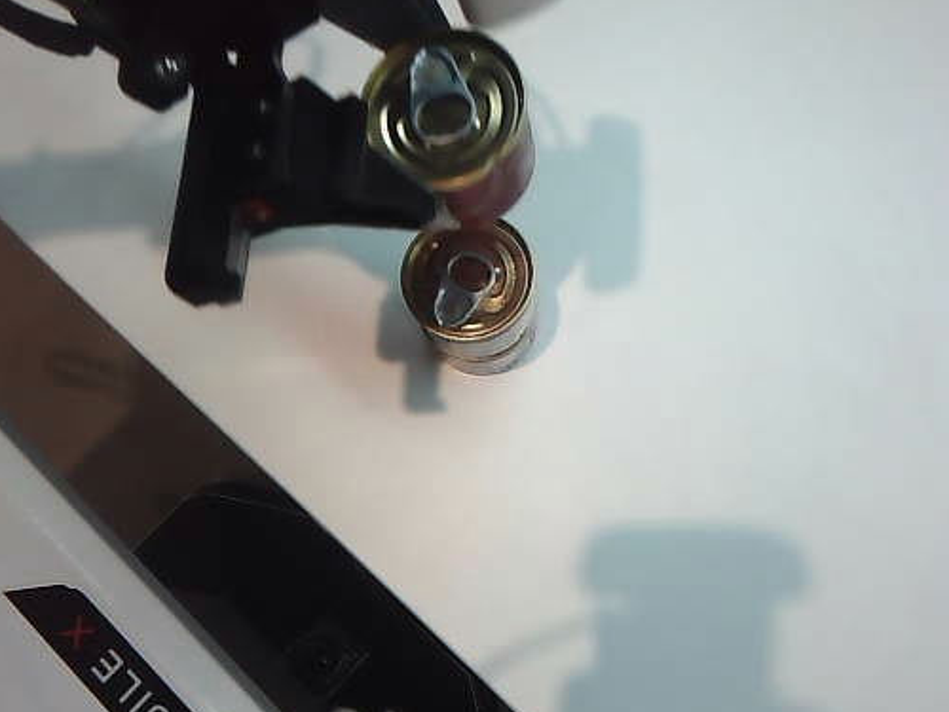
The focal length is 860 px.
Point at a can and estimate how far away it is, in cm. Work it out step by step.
Position in the image: (467, 278)
Edges: (411, 310), (534, 291)
Size in the image = sqrt((534 - 411)^2 + (310 - 291)^2) = 124 px
True size ≈ 5.1 cm
Depth = focal length * true size / size in the image = 860 * 5.1 / 124 = 35.4 cm
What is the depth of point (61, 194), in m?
0.448
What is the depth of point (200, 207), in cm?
20.4
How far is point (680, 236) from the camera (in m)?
0.416
